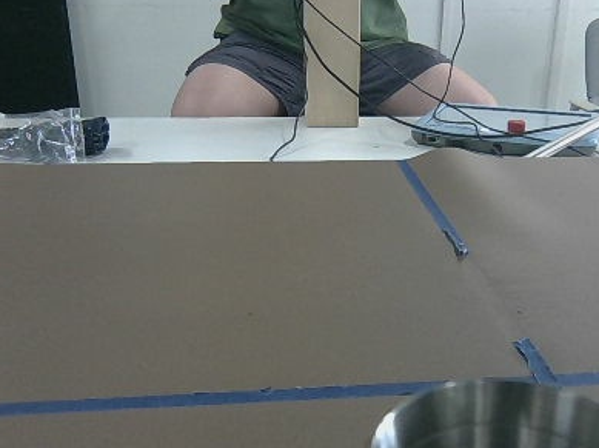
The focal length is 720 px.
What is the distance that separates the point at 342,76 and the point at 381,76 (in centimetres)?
32.1

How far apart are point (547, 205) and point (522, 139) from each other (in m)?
0.546

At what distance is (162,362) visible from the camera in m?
0.359

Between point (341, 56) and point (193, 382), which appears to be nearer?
point (193, 382)

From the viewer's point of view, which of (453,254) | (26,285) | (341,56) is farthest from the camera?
(341,56)

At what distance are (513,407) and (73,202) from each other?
0.517 metres

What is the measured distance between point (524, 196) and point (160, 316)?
34.0 cm

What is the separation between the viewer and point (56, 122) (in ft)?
3.269

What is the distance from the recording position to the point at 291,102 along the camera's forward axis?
1.556 meters

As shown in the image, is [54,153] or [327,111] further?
[327,111]

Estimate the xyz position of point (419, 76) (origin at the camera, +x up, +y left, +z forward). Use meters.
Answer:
(0.317, -0.258, 1.542)

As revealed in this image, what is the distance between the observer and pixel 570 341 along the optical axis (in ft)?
1.211

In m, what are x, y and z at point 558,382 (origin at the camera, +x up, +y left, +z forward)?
(-0.076, -0.124, 0.332)

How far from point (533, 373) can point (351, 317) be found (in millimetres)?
106

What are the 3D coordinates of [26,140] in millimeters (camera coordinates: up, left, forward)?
(107, 353, 973)

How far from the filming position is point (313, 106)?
1287 mm

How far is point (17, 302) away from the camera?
0.425 meters

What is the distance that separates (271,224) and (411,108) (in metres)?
1.051

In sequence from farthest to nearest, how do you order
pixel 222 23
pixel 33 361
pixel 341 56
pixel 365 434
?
pixel 222 23, pixel 341 56, pixel 33 361, pixel 365 434

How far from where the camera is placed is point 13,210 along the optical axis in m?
0.576

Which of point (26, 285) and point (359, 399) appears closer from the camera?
point (359, 399)

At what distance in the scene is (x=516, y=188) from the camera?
0.618 m

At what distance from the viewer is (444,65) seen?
1.561 meters
